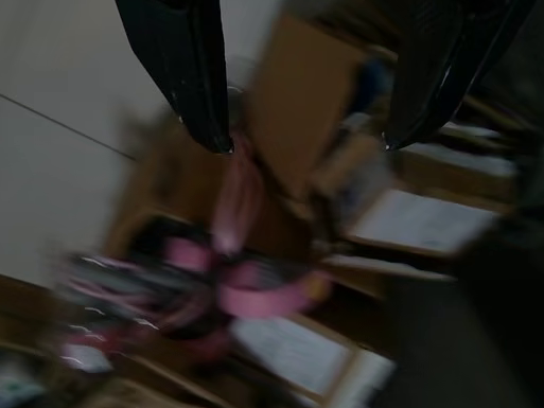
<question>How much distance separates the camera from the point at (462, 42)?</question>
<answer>About 7.2 cm.</answer>
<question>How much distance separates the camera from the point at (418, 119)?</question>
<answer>About 9.3 cm.</answer>
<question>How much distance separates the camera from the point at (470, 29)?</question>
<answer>About 6.9 cm.</answer>
